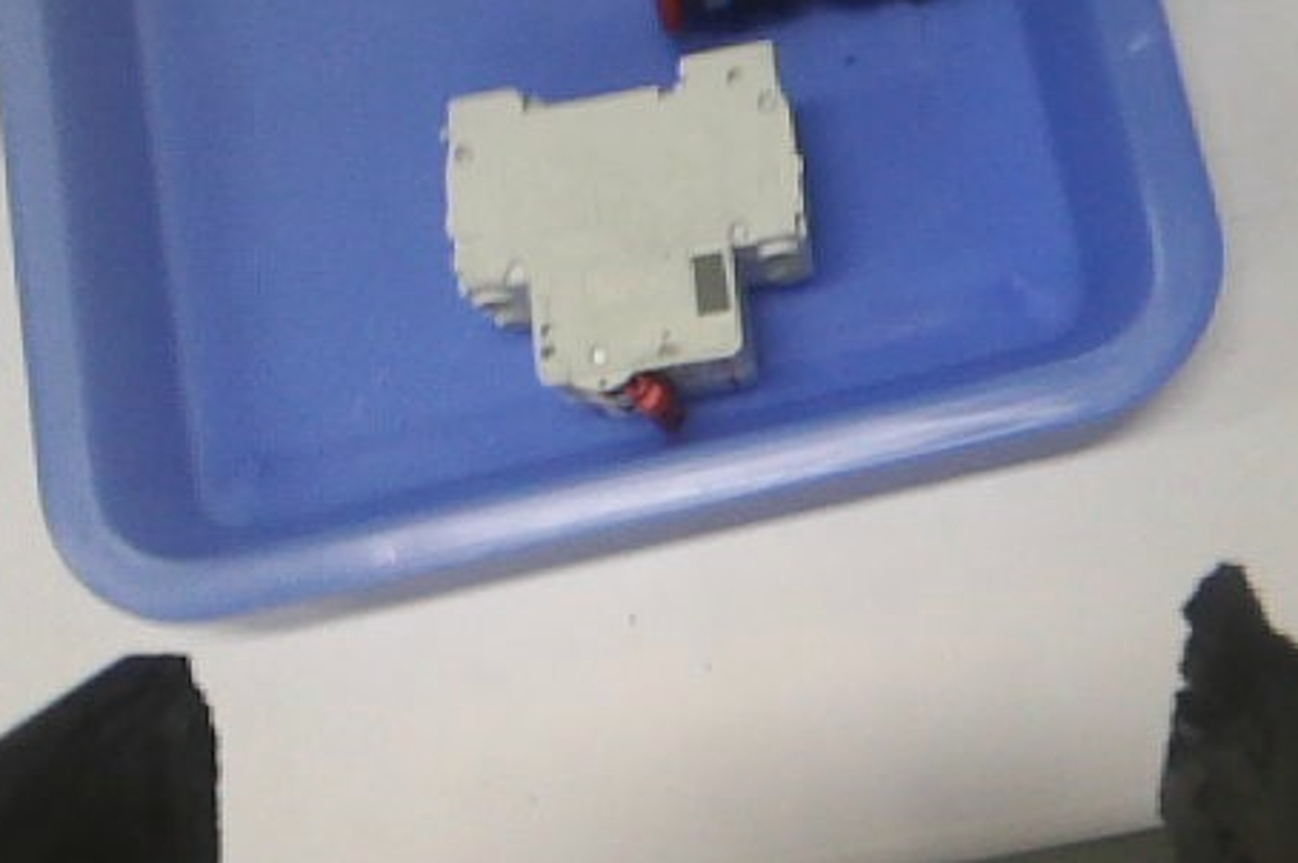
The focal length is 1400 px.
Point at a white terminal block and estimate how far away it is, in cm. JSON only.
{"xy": [616, 221], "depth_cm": 29.7}
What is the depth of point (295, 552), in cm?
30.6
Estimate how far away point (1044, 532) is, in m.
0.310
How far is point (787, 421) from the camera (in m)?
0.300
